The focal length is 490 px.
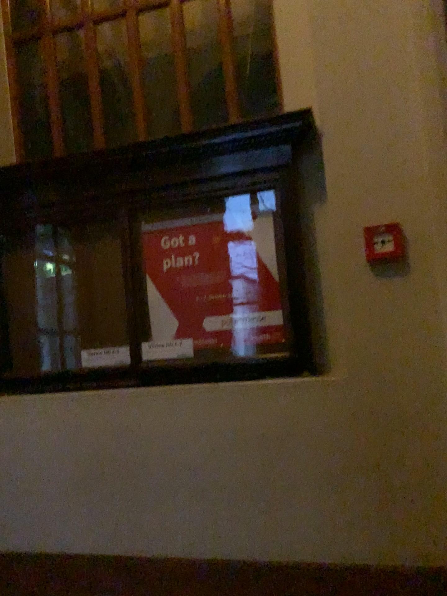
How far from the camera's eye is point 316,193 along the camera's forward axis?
7.08 feet

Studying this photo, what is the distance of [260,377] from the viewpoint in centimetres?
209

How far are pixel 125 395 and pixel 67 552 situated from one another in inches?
31.6

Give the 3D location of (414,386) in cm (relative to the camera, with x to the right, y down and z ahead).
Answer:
(75, 37, 192)

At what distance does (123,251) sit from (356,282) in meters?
1.05

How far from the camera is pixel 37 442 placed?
2.37m

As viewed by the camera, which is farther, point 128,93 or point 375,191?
point 128,93

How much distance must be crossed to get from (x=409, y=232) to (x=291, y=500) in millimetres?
1194

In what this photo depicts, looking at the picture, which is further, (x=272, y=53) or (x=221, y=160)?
(x=272, y=53)

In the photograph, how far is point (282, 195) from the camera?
2.17m

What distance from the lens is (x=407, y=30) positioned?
6.09 ft

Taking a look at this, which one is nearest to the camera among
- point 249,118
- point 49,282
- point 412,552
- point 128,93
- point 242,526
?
point 412,552

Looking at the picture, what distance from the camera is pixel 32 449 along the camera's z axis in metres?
2.37

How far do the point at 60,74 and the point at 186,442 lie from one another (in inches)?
82.3

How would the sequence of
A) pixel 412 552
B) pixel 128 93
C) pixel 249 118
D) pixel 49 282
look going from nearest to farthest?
pixel 412 552 → pixel 249 118 → pixel 49 282 → pixel 128 93

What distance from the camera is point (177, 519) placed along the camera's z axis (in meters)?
2.19

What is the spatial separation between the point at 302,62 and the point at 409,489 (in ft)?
6.03

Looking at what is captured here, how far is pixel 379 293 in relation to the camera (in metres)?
1.95

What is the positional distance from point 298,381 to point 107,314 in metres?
0.97

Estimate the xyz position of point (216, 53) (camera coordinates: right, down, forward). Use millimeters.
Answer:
(-30, -1211, 2510)

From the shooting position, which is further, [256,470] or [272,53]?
[272,53]

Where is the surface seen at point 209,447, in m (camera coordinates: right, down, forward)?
(-0.06, 0.68, 2.14)

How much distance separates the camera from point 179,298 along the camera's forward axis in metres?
2.29
